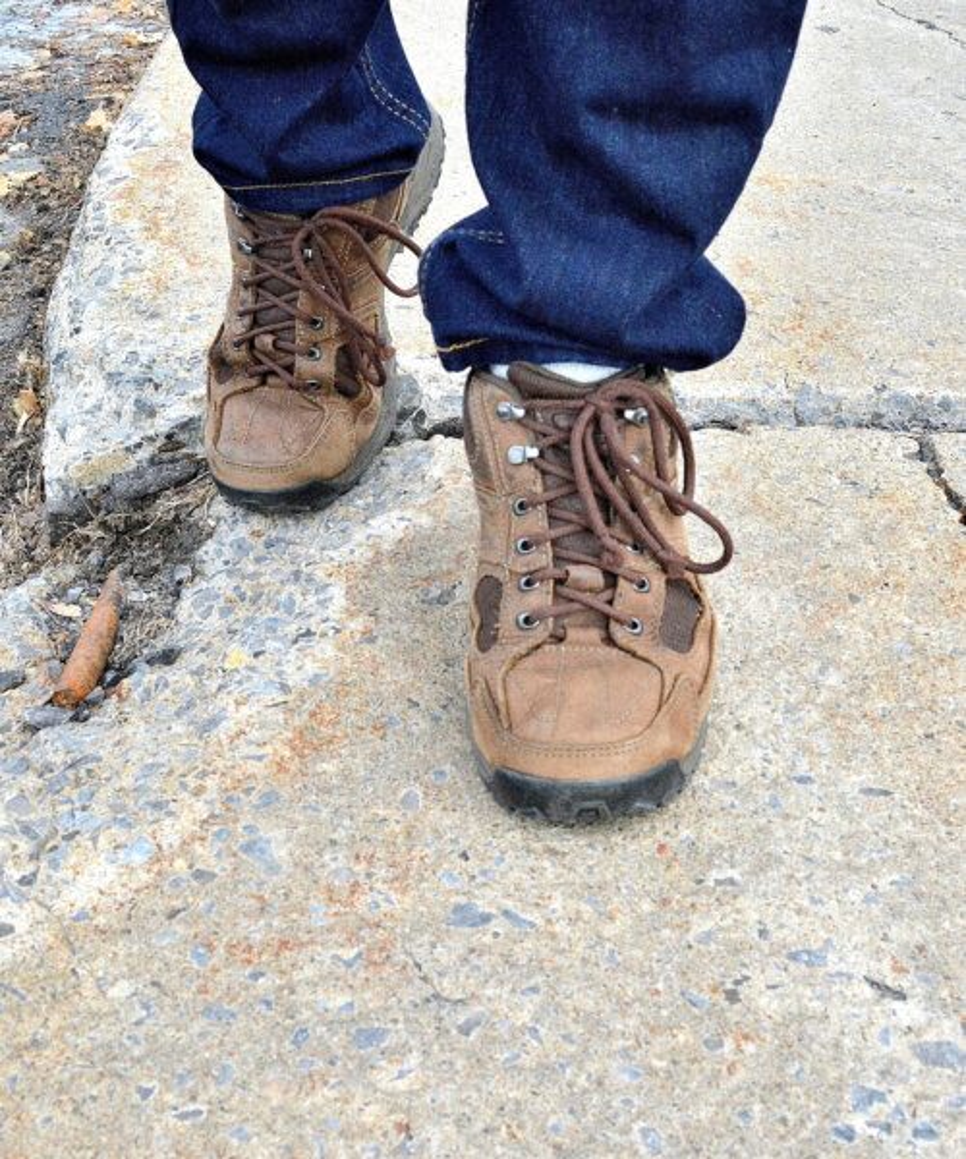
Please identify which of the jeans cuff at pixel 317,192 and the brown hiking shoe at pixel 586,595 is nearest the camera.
The brown hiking shoe
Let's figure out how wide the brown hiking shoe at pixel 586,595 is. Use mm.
~126 millimeters
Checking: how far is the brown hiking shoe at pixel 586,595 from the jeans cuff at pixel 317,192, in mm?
~308 millimeters
